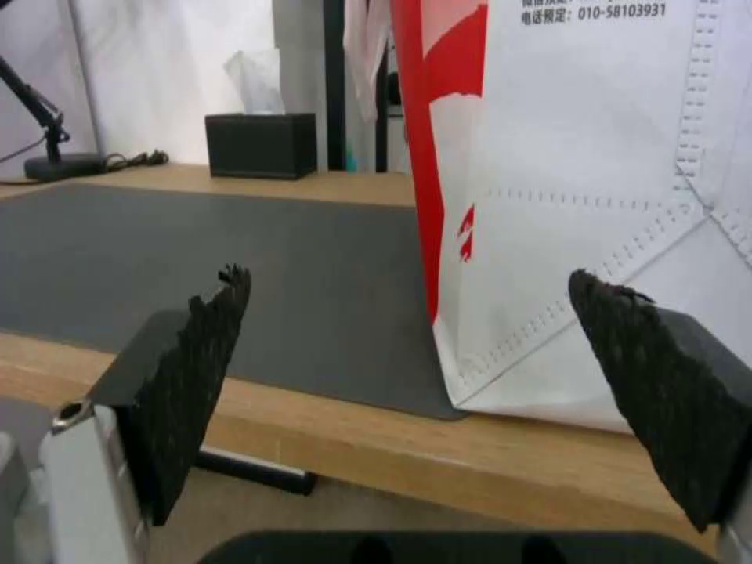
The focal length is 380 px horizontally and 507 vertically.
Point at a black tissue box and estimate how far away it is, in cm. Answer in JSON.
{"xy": [249, 146], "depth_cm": 79.0}
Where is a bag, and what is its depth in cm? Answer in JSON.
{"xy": [580, 130], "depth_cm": 19.1}
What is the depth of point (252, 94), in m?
0.809
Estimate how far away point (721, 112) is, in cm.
17.5
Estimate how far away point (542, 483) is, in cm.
22.1
